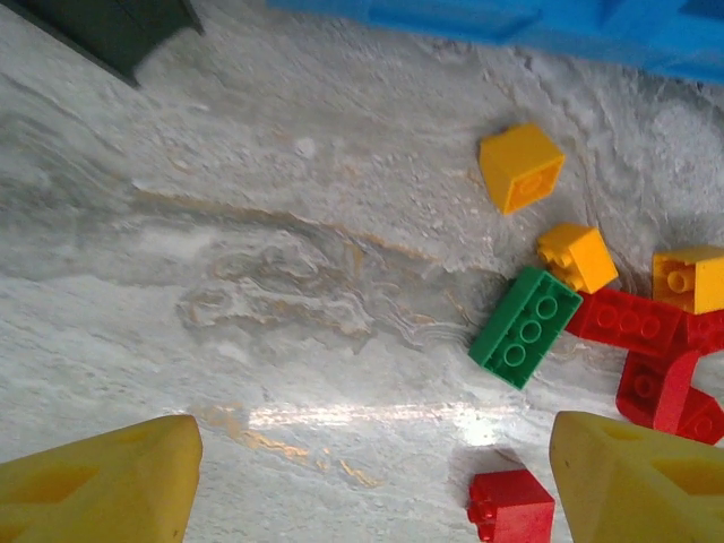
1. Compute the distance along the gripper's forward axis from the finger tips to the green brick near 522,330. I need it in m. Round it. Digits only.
0.14
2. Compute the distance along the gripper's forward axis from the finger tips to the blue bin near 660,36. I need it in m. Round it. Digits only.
0.15
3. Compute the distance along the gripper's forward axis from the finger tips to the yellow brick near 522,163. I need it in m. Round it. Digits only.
0.16
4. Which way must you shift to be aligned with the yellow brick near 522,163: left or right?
right
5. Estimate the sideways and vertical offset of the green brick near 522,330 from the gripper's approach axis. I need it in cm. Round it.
right by 8, down by 6
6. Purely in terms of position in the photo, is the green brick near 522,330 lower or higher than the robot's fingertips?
higher
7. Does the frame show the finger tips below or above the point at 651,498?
above
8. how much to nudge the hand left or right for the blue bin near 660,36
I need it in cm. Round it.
right by 13
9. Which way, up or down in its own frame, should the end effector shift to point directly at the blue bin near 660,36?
up
